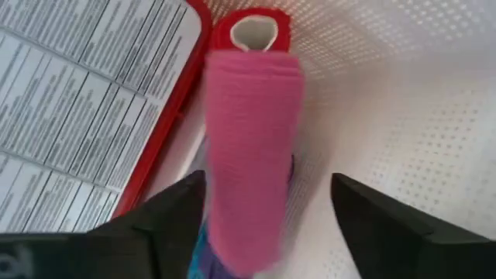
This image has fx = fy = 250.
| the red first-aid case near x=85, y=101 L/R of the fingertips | Left |
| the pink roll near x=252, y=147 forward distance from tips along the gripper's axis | 1.0 centimetres |
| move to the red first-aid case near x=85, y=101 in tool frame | Left: 9.3 centimetres; up: 3.2 centimetres; forward: 2.8 centimetres |
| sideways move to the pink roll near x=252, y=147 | Left: 0.9 centimetres |
